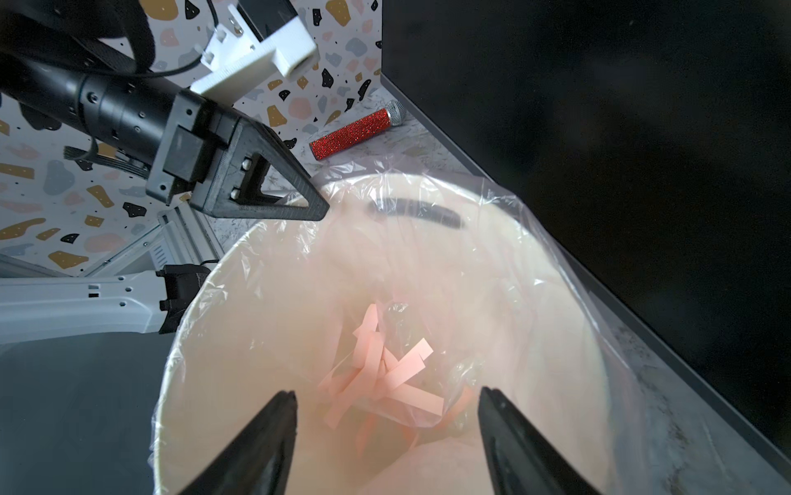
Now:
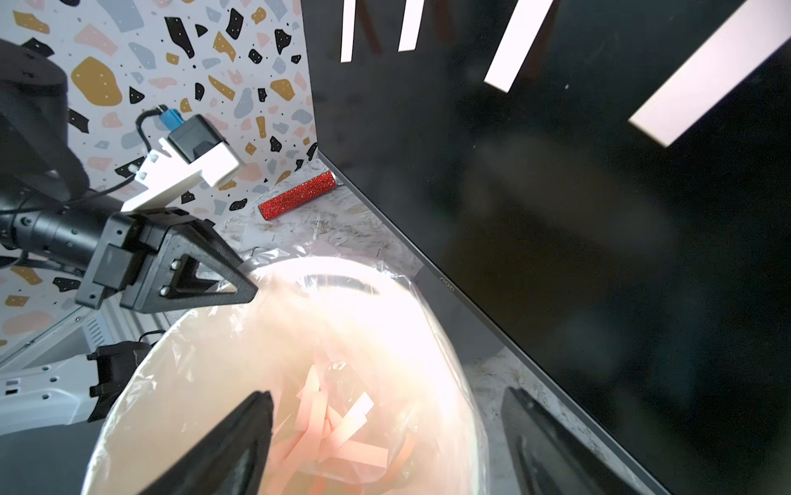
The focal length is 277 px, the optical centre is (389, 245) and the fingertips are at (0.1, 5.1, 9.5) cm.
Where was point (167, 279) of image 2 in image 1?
[238, 180]
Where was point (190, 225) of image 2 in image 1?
[258, 124]
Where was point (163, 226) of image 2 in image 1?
[233, 115]
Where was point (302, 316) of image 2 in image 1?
[367, 248]
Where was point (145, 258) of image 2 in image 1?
[215, 151]
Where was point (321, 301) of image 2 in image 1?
[394, 230]
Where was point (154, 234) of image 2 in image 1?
[224, 123]
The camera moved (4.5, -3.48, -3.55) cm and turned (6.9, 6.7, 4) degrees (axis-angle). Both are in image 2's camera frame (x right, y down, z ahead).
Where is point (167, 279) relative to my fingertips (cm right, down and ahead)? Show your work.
In image 1: (238, 180)
Lens distortion: small, but non-square pixels can throw off triangulation
Estimated depth ≈ 21.3 cm
Right of the camera ≈ -17.1 cm
Down from the camera ≈ 2.4 cm
From the fingertips = (right, down, depth) − fingertips = (-17.1, 2.4, 21.3) − (0.1, 5.1, 9.5) = (-17.2, -2.7, 11.8) cm
Between the fingers? no
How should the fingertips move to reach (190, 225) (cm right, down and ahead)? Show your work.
In image 1: (258, 124)
Lens distortion: small, but non-square pixels can throw off triangulation
Estimated depth ≈ 23.1 cm
Right of the camera = (x − centre x) × depth ÷ focal length = (190 − 389) × 23.1 ÷ 277 = -16.6 cm
Down from the camera = (y − centre y) × depth ÷ focal length = (225 − 245) × 23.1 ÷ 277 = -1.7 cm
From the fingertips = (right, down, depth) − fingertips = (-16.6, -1.7, 23.1) − (0.1, 5.1, 9.5) = (-16.7, -6.8, 13.6) cm
Between the fingers? no
